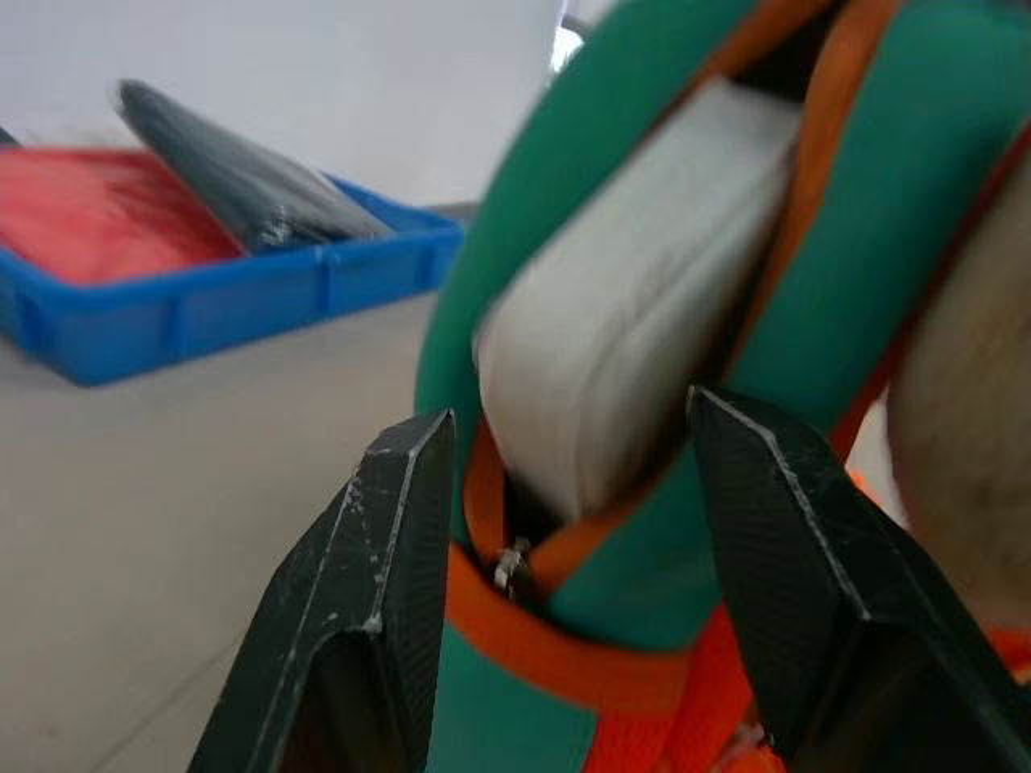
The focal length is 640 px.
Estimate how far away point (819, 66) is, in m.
0.089
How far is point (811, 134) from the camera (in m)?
0.090
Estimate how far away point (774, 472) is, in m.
0.071
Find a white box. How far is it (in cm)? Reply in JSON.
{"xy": [646, 290], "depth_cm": 9.2}
